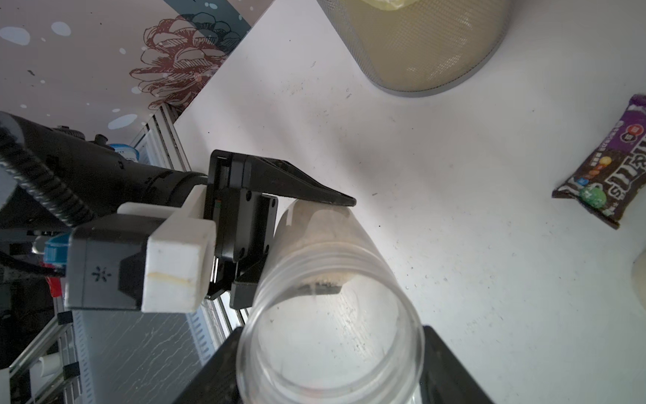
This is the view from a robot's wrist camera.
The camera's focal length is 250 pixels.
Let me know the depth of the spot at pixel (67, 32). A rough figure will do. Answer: approx. 46 centimetres
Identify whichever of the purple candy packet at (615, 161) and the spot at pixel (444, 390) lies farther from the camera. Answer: the purple candy packet at (615, 161)
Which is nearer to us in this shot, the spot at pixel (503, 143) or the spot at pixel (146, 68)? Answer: the spot at pixel (503, 143)
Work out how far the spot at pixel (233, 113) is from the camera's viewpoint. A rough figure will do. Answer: approx. 52 centimetres
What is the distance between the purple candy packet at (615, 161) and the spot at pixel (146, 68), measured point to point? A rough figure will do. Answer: approx. 79 centimetres
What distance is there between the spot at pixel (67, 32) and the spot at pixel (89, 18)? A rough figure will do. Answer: approx. 5 centimetres
